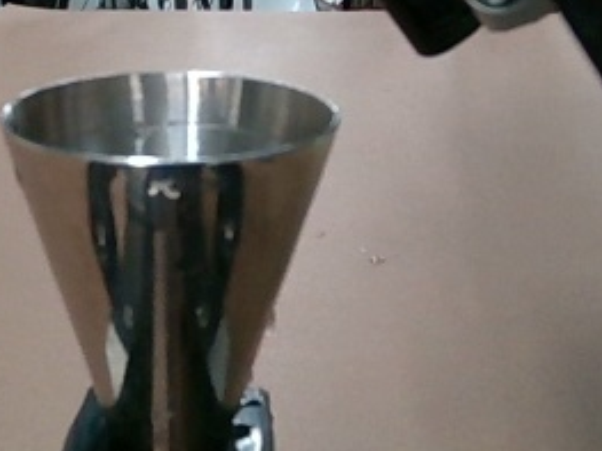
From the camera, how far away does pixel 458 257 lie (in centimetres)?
49.5

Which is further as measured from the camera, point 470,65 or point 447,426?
point 470,65

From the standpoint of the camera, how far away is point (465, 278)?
18.58 inches

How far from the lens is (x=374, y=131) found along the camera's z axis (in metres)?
0.69

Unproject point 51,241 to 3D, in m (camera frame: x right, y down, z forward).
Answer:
(-0.031, 0.002, 0.107)

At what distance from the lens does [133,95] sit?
5.21 inches

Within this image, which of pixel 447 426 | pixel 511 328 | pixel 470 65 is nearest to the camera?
pixel 447 426

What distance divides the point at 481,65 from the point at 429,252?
0.43 meters

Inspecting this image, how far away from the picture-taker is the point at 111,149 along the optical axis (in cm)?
12.9

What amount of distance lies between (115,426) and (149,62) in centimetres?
80.6

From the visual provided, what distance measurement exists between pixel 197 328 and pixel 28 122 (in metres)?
0.04

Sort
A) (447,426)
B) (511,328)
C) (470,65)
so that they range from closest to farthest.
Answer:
(447,426) → (511,328) → (470,65)

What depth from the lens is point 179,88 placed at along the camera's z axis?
5.27 inches

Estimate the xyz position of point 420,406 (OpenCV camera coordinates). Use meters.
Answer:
(0.047, 0.072, 0.371)

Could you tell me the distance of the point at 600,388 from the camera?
384mm

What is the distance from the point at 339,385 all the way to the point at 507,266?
145mm

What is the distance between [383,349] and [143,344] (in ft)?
1.00

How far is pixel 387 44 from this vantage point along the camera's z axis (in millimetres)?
964

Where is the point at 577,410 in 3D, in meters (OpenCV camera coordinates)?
(0.109, 0.073, 0.371)

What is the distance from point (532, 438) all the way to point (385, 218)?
208 mm

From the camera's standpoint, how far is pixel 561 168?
2.027 ft

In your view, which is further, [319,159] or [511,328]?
[511,328]
